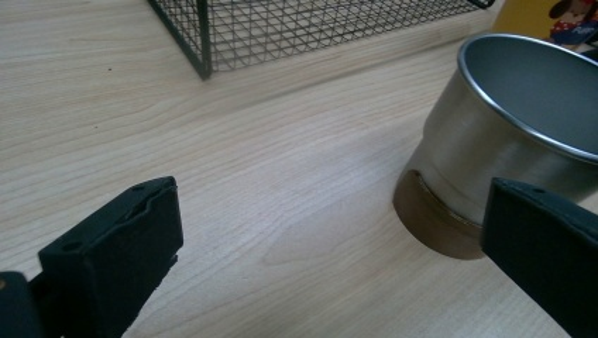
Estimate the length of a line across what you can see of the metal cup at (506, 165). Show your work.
Physical size ≈ 11.0 cm
Opposite edges: (463, 259), (561, 48)
Size in the image = sqrt((561 - 463)^2 + (259 - 48)^2) = 233 px
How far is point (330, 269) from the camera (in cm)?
15.0
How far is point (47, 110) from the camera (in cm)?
18.7
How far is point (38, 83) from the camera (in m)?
0.20
